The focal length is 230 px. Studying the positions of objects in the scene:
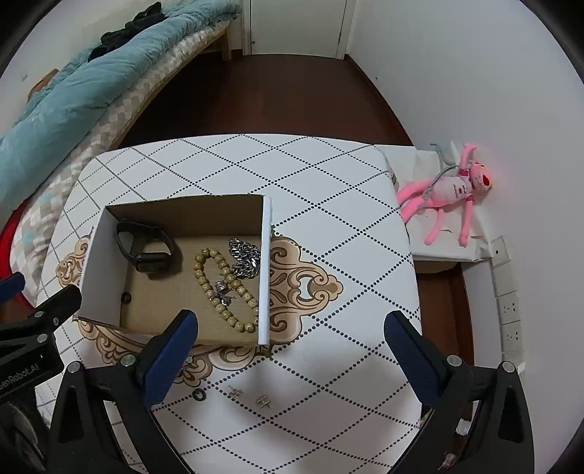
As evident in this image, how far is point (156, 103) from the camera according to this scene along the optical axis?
1.085 meters

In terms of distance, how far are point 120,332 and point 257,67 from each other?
74.15 inches

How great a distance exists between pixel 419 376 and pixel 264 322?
3.98 inches

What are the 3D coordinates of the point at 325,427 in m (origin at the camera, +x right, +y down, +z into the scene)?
(0.034, 0.177, 0.168)

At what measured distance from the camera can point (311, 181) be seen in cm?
28.3

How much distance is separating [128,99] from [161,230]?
1.805 feet

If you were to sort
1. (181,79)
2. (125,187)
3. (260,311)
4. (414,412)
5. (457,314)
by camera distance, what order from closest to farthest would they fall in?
(260,311) → (414,412) → (125,187) → (457,314) → (181,79)

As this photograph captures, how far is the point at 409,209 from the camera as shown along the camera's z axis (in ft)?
1.832

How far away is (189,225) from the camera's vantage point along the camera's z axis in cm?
21.7

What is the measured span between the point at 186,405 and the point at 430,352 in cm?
22.1

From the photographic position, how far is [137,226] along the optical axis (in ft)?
0.660

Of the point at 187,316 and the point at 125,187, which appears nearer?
the point at 187,316

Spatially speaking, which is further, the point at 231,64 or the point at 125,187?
the point at 231,64

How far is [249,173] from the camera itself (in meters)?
0.283

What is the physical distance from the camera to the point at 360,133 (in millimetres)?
1020

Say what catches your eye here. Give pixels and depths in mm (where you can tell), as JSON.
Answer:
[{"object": "open cardboard box", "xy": [98, 262], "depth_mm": 163}, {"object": "table", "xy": [329, 175], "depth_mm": 289}, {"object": "silver chain", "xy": [244, 256]}, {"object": "pink plush toy", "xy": [452, 189], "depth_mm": 536}, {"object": "black ring", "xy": [199, 395]}, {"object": "black watch band", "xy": [146, 248]}]

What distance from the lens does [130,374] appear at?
0.054 meters

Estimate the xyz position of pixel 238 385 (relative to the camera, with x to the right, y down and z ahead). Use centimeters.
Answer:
(-4.9, 13.2, 18.2)
